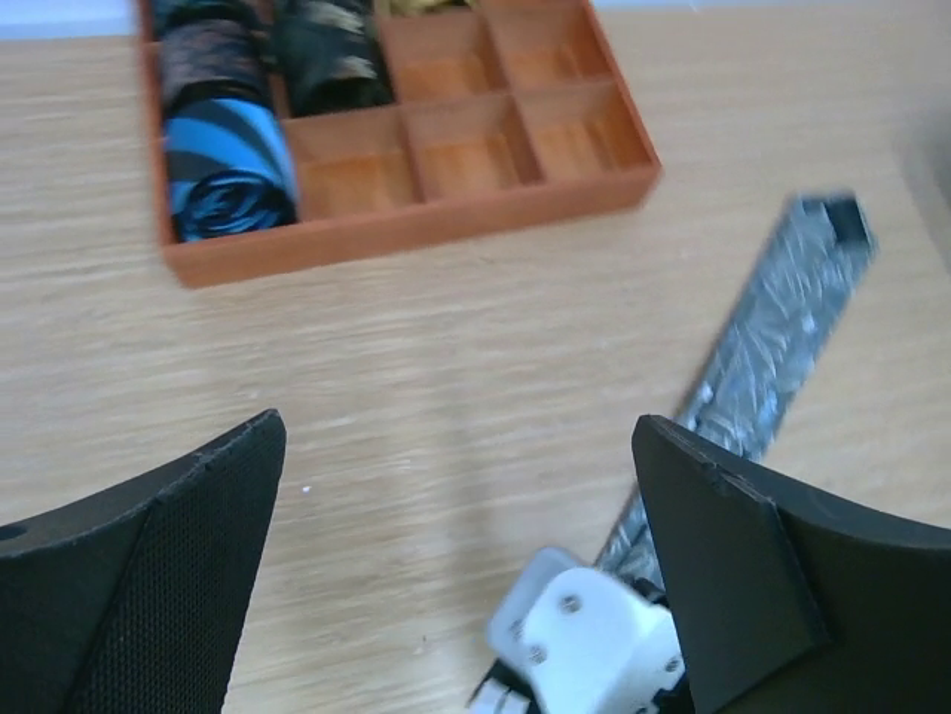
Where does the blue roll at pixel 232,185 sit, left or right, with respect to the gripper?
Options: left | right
left
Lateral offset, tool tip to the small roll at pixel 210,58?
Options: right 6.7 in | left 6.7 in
left 6.7 in
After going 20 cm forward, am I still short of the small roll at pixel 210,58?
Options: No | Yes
Yes
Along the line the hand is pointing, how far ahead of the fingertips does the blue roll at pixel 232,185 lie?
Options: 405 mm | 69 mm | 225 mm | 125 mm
225 mm
